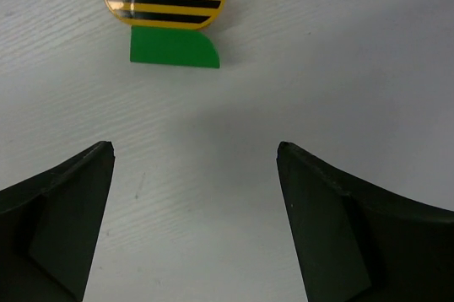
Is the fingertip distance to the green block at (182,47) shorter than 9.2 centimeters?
yes
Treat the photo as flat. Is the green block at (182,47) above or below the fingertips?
above
